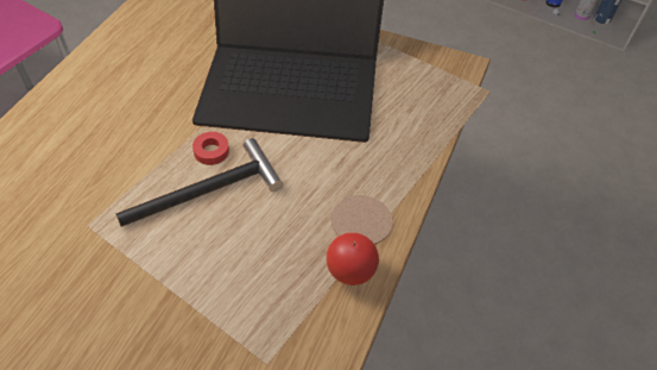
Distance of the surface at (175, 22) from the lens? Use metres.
Around 1.29 m
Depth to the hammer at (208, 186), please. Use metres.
Around 0.98 m
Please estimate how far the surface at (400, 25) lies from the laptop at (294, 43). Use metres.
Around 1.46 m
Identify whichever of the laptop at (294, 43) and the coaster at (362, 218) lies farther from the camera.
The laptop
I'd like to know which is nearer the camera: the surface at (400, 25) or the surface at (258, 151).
The surface at (258, 151)
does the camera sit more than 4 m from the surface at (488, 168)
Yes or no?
No
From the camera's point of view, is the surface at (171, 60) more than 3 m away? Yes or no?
No
